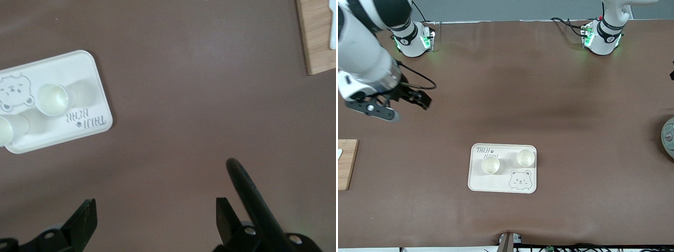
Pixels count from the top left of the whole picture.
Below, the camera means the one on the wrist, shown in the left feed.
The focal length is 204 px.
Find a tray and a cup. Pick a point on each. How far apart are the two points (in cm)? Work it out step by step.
Tray: at (63, 65), depth ≈ 53.3 cm
Cup: at (54, 100), depth ≈ 52.3 cm
Offset across the image ≈ 9.4 cm
Depth offset = 53.3 - 52.3 = 1.0 cm
Straight-line distance = sqrt(offset across the image^2 + depth offset^2) = sqrt(9.4^2 + 1.0^2) = 9.5 cm
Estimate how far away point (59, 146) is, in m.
0.576
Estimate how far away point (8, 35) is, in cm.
51.5
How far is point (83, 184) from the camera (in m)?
0.602
